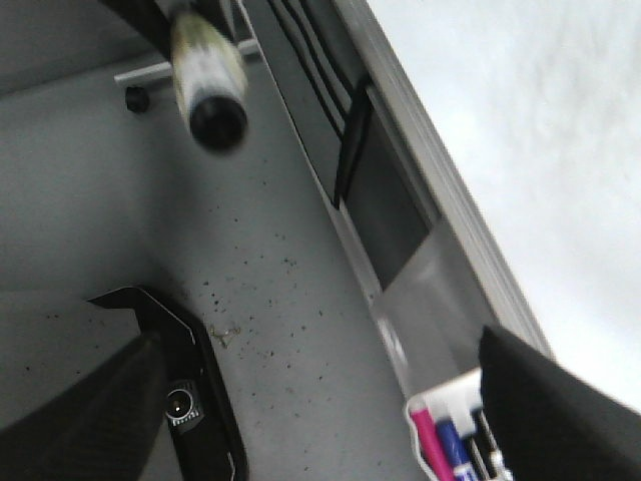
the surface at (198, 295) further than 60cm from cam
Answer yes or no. Yes.
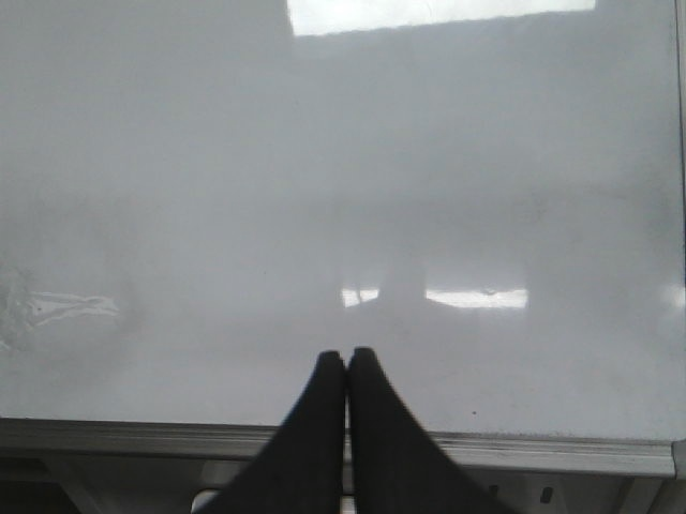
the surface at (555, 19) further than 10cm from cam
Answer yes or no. Yes.
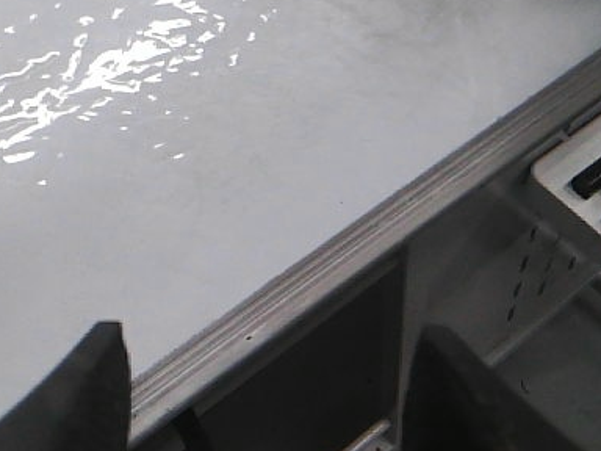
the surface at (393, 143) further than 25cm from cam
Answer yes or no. Yes.
